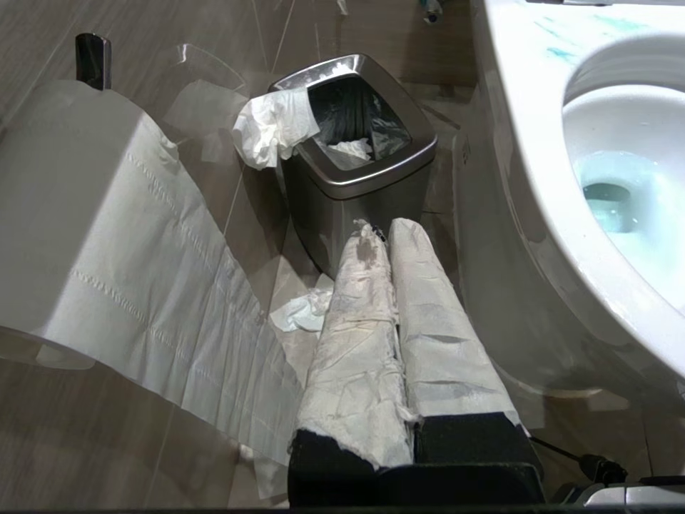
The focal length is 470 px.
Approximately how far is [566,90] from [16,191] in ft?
1.597

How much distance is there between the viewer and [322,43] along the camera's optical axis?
3.283 ft

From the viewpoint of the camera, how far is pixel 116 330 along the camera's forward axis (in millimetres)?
182

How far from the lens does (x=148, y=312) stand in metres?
0.203

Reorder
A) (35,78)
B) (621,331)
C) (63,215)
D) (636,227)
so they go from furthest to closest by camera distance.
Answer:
(636,227) → (621,331) → (35,78) → (63,215)

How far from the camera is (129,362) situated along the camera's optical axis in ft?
0.628

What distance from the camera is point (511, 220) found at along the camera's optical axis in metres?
0.476

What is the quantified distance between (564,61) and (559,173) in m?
0.154

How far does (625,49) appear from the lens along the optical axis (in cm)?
50.8

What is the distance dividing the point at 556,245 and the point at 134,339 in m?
0.324

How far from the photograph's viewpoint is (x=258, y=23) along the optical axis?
601 millimetres

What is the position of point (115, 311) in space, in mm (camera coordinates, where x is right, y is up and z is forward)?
(-89, -22, 181)

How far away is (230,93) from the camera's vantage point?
1.750 feet

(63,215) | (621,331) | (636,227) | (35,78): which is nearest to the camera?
(63,215)

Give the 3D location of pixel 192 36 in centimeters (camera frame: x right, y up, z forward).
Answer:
(-13.6, 20.0, 41.9)

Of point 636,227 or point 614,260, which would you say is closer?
point 614,260

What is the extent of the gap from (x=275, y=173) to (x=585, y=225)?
49.4 cm

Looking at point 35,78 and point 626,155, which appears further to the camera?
point 626,155

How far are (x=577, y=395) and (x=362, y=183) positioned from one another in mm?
479

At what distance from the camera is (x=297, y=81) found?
2.101ft

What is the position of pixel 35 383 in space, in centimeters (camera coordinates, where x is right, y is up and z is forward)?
(-18.3, -7.6, 27.2)

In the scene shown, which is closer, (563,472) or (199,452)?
(199,452)

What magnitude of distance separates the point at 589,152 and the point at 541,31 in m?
0.174
